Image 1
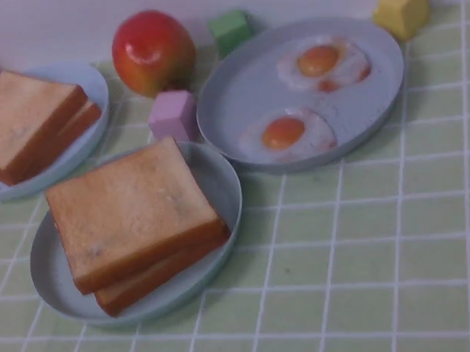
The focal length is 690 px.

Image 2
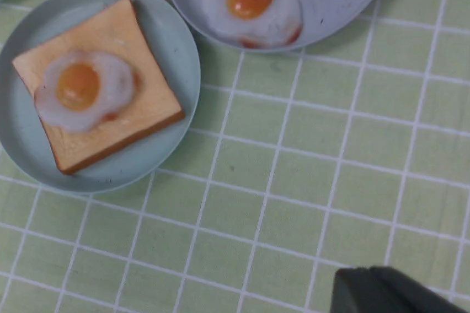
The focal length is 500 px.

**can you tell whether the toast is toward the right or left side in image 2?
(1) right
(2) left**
2

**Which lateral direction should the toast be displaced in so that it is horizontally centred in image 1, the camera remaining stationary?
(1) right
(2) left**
1

